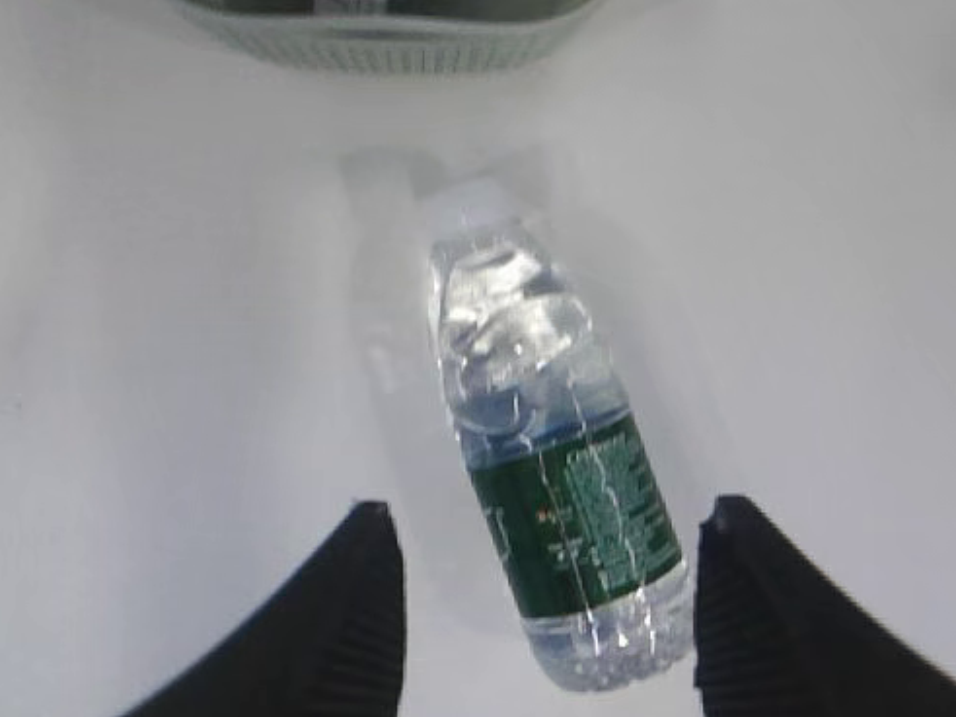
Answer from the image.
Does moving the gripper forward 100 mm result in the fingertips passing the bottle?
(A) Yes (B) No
B
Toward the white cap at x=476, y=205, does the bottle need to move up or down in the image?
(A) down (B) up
B
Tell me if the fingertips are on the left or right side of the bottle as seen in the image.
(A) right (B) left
B
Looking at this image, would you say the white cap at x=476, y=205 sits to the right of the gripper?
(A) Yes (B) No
B
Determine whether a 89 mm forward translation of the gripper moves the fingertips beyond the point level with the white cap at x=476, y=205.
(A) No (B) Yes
A
